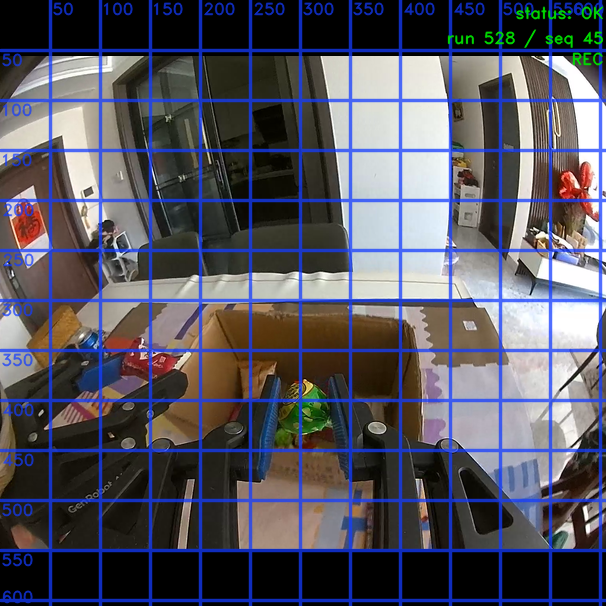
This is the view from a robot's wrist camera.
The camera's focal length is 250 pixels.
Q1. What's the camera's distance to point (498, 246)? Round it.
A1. It's about 7 ft away.

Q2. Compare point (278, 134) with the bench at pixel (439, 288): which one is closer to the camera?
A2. The bench at pixel (439, 288) is nearer.

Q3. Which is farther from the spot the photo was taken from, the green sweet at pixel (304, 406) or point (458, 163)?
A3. That's point (458, 163).

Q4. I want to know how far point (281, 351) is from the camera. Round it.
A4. The camera is 1 ft from point (281, 351).

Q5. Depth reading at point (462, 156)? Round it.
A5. That's 9 ft.

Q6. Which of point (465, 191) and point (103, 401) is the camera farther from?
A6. Probably point (465, 191).

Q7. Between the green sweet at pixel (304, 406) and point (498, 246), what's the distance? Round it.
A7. Estimated: 10 ft.

